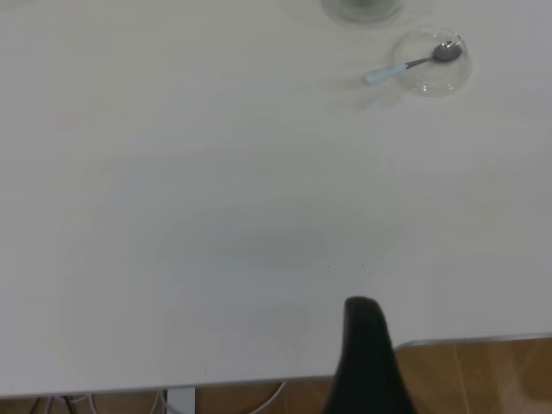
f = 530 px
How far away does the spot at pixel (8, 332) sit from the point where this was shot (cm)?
46.6
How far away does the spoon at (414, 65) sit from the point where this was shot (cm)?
58.4
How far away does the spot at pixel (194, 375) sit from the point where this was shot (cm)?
45.0
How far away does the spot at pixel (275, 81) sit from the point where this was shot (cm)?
58.1
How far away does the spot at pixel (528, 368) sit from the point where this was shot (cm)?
122.0
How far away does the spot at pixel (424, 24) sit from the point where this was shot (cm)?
61.3
